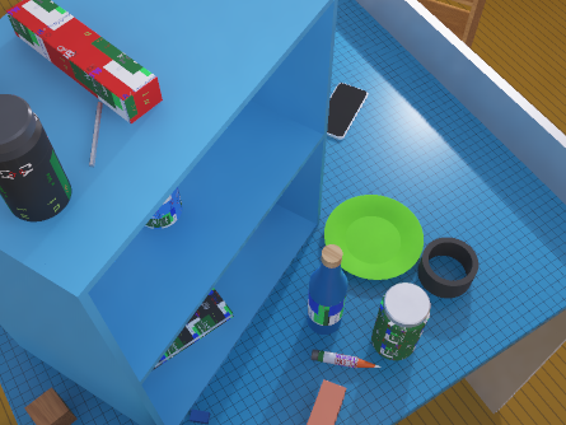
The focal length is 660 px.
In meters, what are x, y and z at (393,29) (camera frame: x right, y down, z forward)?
(0.249, -0.410, 1.507)

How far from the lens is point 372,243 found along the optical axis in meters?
1.220

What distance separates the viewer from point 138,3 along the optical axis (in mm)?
793

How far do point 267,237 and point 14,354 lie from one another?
1.577 feet

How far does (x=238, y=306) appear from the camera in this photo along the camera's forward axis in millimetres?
1146

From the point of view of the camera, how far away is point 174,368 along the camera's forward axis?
3.559 feet

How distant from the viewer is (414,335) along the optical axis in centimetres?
101.0

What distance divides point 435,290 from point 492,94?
425 millimetres

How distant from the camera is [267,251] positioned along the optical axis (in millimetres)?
1205

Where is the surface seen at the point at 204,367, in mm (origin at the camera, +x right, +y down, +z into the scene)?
(-130, 256, 1086)

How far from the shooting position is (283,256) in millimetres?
1199

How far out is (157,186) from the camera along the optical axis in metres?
0.649

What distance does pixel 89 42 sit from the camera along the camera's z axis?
2.318ft

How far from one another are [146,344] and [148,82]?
340 mm

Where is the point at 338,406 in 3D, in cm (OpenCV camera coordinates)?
(8.6, 29.6, 100.2)
